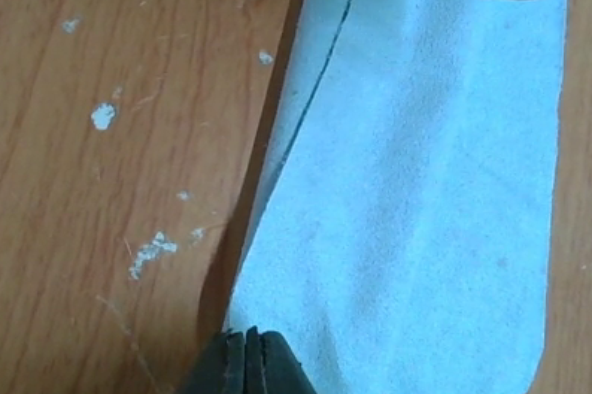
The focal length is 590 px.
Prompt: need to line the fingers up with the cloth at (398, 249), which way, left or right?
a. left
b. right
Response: b

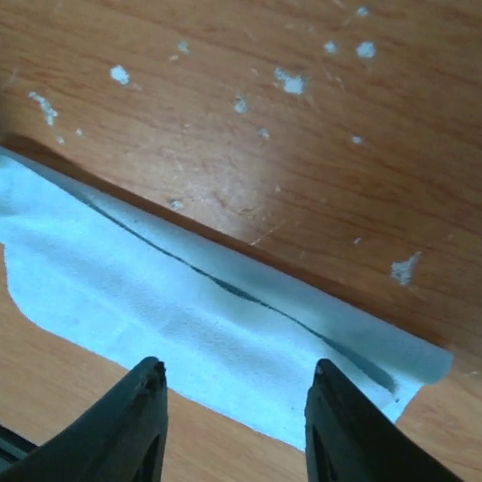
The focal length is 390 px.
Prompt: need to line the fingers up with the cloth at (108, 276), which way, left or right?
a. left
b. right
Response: a

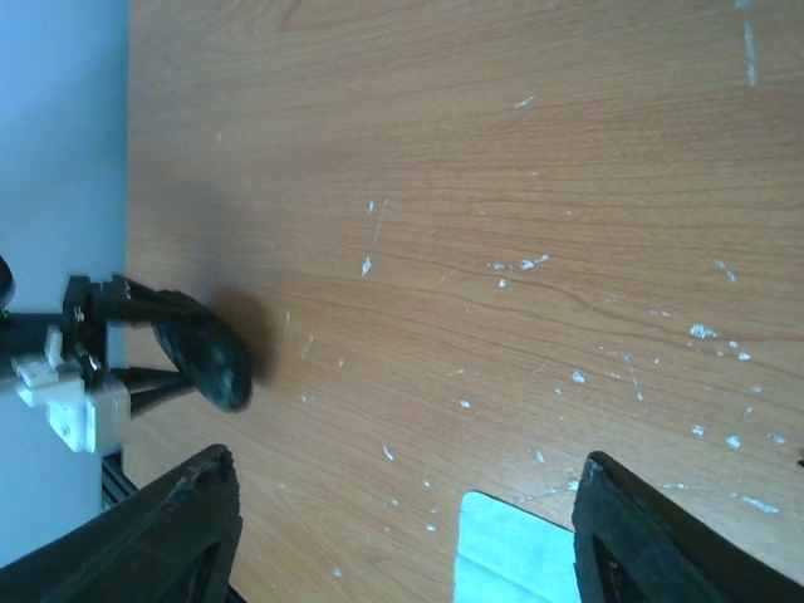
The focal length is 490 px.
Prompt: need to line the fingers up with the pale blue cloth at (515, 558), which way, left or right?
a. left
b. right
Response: b

